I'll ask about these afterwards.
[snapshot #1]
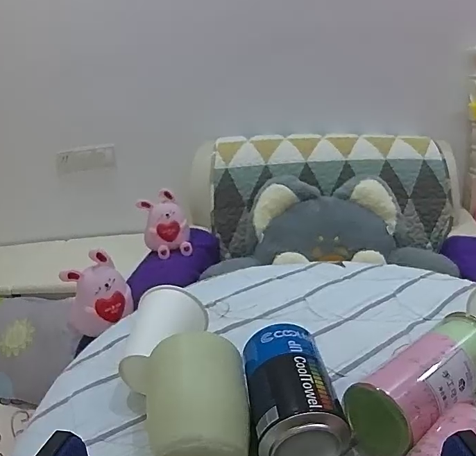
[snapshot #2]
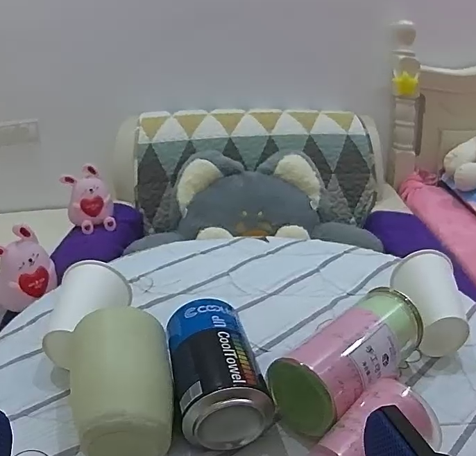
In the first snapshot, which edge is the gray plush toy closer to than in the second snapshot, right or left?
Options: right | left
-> right
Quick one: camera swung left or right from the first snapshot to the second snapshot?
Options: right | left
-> right
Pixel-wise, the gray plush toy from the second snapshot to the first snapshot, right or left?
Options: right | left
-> right
